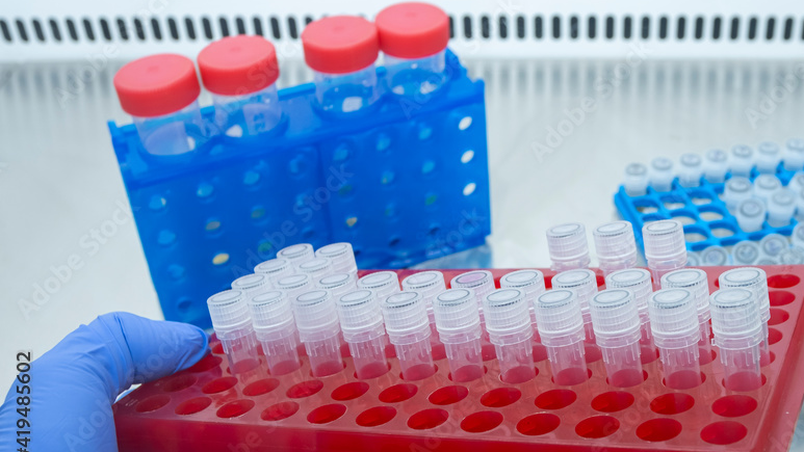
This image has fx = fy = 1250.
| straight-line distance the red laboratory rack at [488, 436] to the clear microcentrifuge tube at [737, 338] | 8 cm |
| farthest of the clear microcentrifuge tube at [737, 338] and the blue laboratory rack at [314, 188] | The blue laboratory rack |
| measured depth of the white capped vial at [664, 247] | 44 cm |
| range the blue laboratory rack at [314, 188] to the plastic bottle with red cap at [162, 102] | 7 cm |
